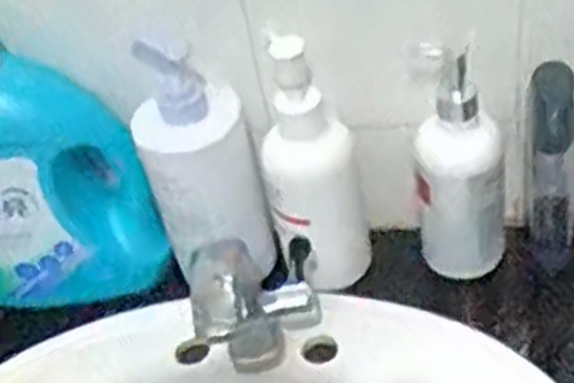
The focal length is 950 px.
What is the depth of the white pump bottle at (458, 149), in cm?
71.3
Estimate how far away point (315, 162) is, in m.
0.67
